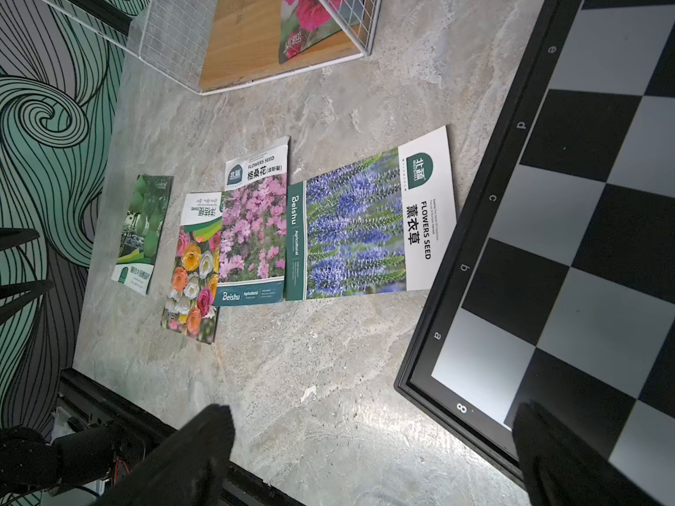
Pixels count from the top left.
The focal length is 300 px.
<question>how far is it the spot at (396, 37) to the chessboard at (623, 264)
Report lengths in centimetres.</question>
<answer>I get 24.4 centimetres.</answer>
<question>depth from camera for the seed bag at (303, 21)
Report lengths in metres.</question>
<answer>0.320 metres or so.</answer>
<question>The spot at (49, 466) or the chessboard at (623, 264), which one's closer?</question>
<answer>The chessboard at (623, 264) sits closer.</answer>
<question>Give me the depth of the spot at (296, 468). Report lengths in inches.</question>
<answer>Depth: 10.6 inches.</answer>
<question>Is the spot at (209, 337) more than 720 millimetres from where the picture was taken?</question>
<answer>No.</answer>
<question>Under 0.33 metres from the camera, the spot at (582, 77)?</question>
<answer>Yes.</answer>
